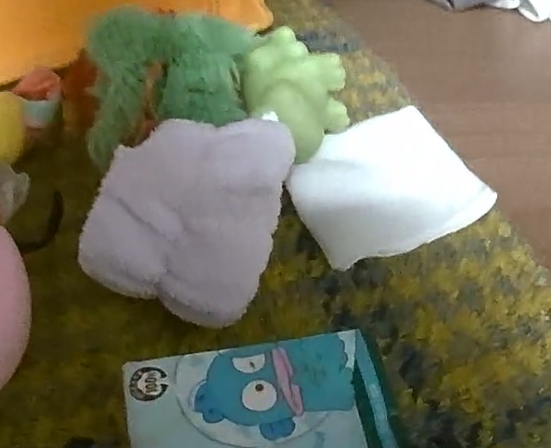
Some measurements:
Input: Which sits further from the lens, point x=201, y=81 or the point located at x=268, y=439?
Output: Point x=201, y=81.
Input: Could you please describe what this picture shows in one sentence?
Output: A folded pale lilac cloth, a folded white cloth, a light green bumpy toy-like object, some fuzzy green material and a box with a blue cartoon character lie on a mottled yellow and dark rug, with other colourful items at the left and a brown floor at the upper right.
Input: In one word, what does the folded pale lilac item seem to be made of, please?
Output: Fabric
